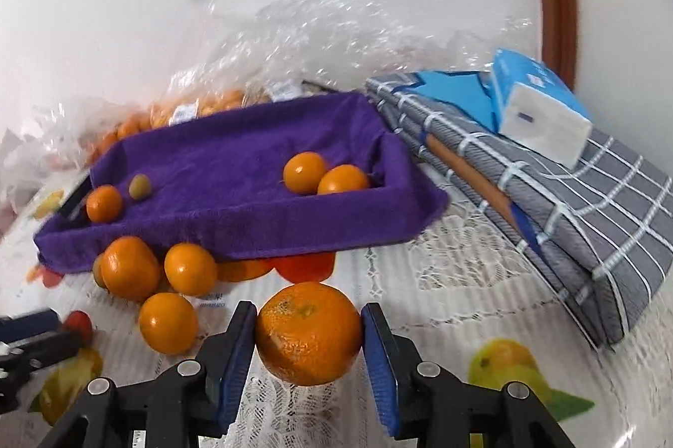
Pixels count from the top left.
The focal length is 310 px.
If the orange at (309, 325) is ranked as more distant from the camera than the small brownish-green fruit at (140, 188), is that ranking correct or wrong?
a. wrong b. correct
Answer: a. wrong
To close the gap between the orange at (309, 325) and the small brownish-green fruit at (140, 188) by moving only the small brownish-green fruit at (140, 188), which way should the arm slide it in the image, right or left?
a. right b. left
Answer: a. right
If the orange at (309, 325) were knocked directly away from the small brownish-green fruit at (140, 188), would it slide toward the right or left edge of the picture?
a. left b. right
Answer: b. right
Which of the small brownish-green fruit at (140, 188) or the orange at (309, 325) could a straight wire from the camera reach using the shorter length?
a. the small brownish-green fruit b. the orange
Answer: b. the orange
